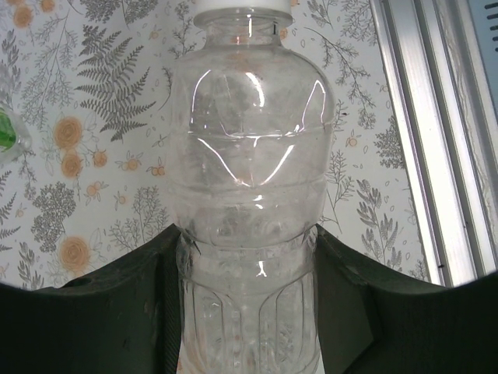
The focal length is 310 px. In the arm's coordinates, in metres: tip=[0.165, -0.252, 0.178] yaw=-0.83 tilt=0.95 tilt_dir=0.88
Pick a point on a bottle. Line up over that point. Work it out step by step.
Bottle: pixel (250, 140)
Spot straight below the gripper: (248, 226)
Error right in the image: about 0.014 m
Error up in the image: about 0.028 m
Image right, in the arm's axes = (cos(yaw), sin(yaw)) = (cos(-0.83), sin(-0.83)) = (0.675, -0.738)
Image up, in the arm's axes = (-sin(yaw), cos(yaw)) = (0.738, 0.675)
Move = error right * image right + error up * image up = 0.014 * (0.675, -0.738) + 0.028 * (0.738, 0.675) = (0.030, 0.009) m
New position = tip + move = (0.165, -0.252) + (0.030, 0.009) = (0.195, -0.243) m
Length of the move = sqrt(0.030^2 + 0.009^2) = 0.031 m
Lined up to begin with (within 0.02 m)? 0.031 >= 0.02, so no
